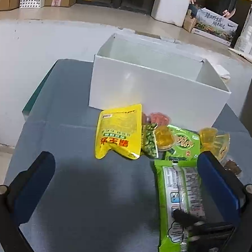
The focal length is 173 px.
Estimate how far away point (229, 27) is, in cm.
81.0
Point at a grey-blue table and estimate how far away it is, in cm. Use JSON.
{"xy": [75, 189], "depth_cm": 21.6}
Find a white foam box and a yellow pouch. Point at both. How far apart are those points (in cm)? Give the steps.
White foam box: pixel (170, 6), depth ≈ 79.5 cm
Yellow pouch: pixel (118, 131), depth ≈ 29.3 cm
Difference across the image ≈ 60.8 cm
Depth difference = 79.5 − 29.3 = 50.2 cm
Straight-line distance = √(difference across the image² + depth difference²) = √(60.8² + 50.2²) = 78.8 cm
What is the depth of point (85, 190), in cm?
21.9
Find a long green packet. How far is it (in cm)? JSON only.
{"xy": [179, 200], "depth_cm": 20.9}
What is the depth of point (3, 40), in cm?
45.5
